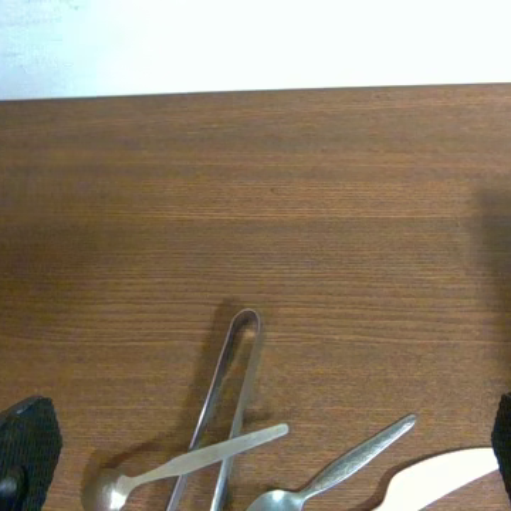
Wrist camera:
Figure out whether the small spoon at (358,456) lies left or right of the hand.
right

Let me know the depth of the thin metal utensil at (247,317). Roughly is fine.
34 cm

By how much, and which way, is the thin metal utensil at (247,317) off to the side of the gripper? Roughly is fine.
2 cm to the left

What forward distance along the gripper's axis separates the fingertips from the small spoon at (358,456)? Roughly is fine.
14 cm

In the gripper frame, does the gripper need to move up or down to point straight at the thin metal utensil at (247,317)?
down

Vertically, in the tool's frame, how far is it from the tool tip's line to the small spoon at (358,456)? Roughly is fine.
17 cm down

